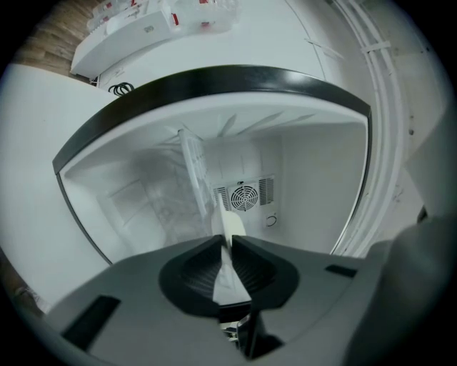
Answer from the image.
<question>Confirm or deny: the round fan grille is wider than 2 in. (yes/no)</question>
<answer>yes</answer>
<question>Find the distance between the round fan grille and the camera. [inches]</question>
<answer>around 11.9 in</answer>
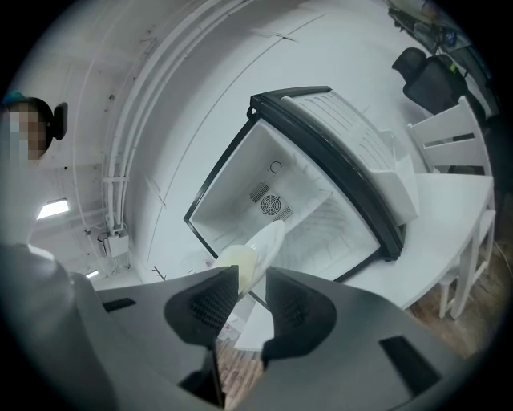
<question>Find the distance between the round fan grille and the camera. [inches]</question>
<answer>around 18.6 in</answer>
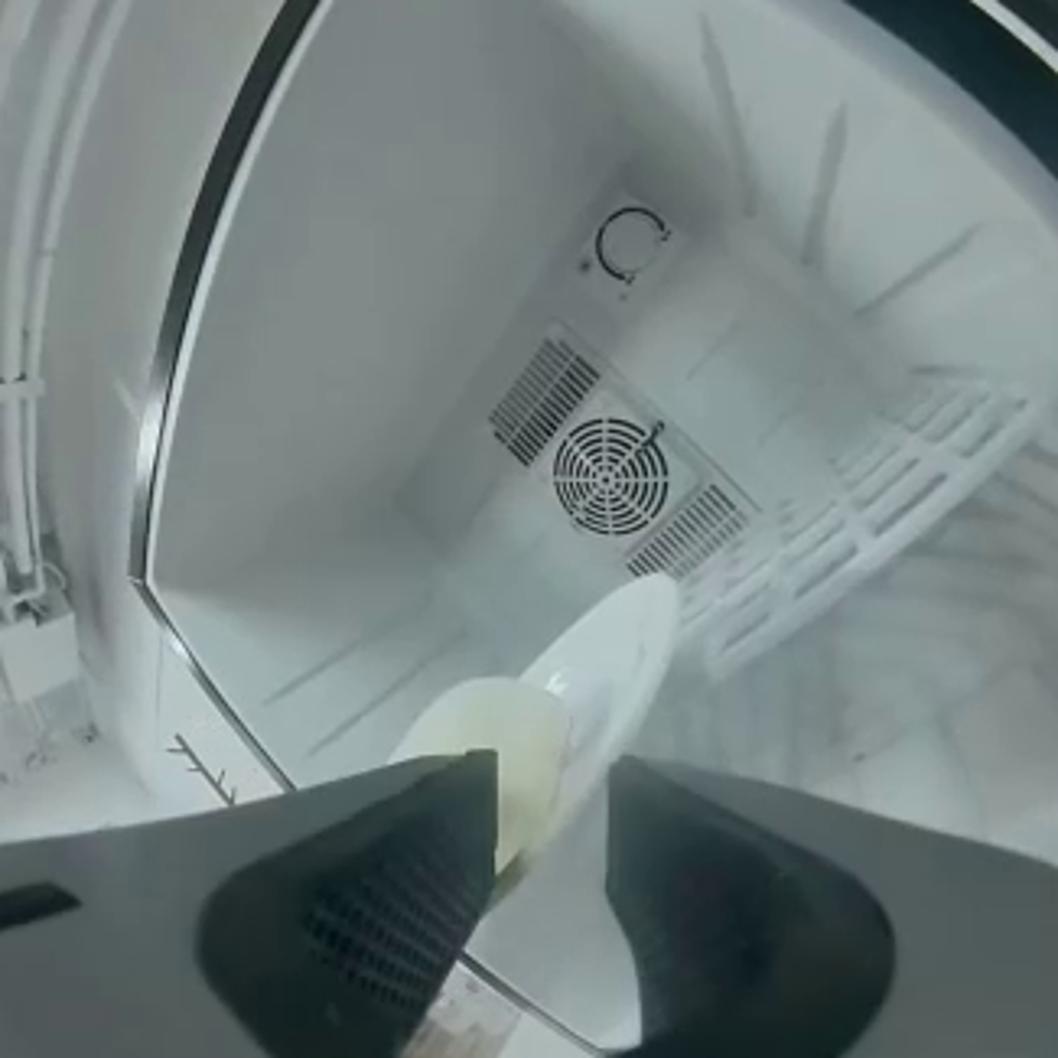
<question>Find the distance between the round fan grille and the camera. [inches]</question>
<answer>around 12.5 in</answer>
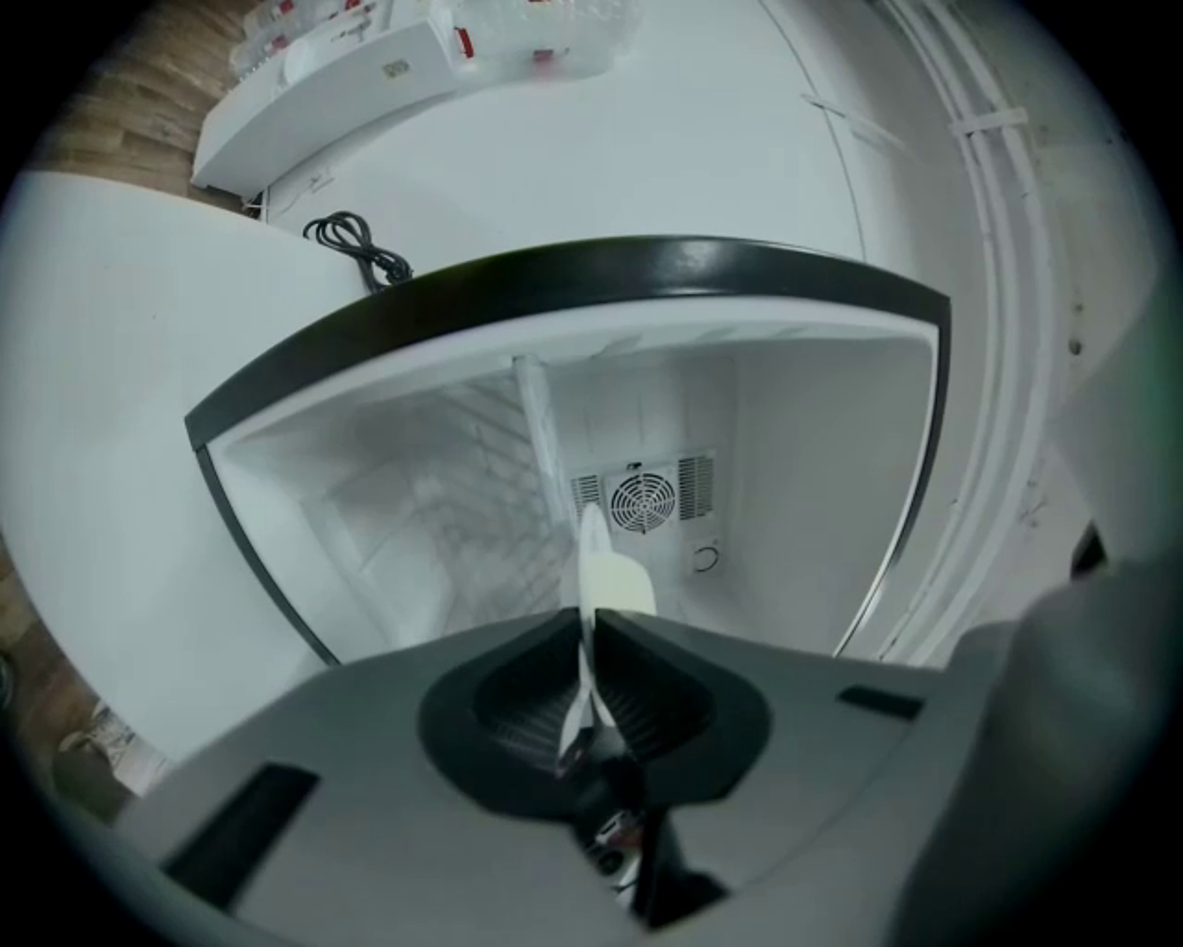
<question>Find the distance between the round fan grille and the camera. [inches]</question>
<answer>around 12.8 in</answer>
